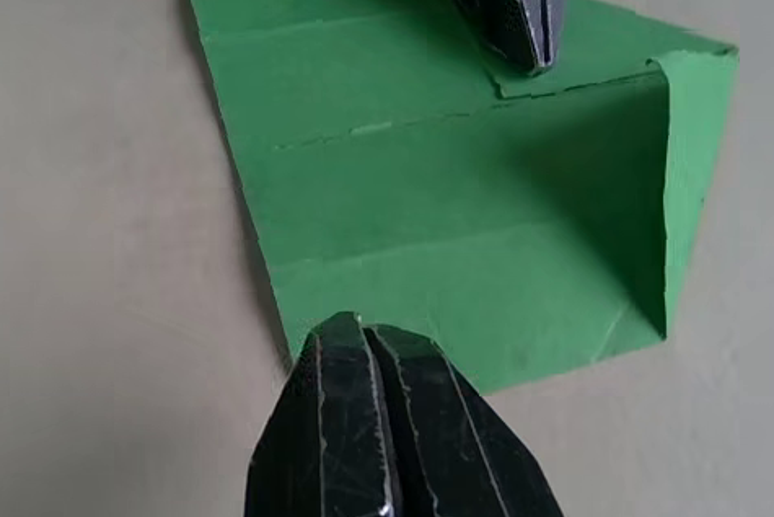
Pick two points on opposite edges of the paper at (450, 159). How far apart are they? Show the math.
Physical span: about 12.1 cm
Edges: (221, 110), (697, 213)
Span in pixels = sqrt((697 - 221)^2 + (213 - 110)^2) = 487 px
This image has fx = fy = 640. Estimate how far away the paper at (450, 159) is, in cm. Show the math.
Distance from the camera = focal length * physical span / span in pixels = 640 * 12.1 / 487 = 15.9 cm
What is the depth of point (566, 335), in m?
0.140
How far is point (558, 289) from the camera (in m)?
0.145
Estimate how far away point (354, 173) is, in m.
0.158
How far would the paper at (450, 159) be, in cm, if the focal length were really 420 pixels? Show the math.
Distance from the camera = focal length * physical span / span in pixels = 420 * 12.1 / 487 = 10.4 cm
